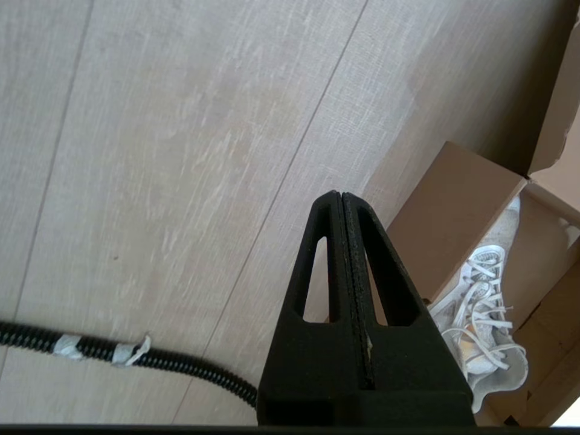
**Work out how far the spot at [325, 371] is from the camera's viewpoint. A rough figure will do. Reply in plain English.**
From where the picture was taken, the spot at [325, 371] is about 3 inches away.

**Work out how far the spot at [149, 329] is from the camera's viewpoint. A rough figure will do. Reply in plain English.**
From where the picture was taken, the spot at [149, 329] is about 18 inches away.

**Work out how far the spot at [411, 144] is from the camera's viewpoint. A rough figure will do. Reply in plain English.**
From where the picture was taken, the spot at [411, 144] is about 17 inches away.

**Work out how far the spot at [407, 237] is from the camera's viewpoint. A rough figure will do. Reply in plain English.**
From where the picture was taken, the spot at [407, 237] is about 17 inches away.

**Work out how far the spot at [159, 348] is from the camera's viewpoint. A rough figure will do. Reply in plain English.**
From where the picture was taken, the spot at [159, 348] is about 19 inches away.

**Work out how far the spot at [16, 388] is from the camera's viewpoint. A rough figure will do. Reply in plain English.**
From where the picture was taken, the spot at [16, 388] is about 18 inches away.

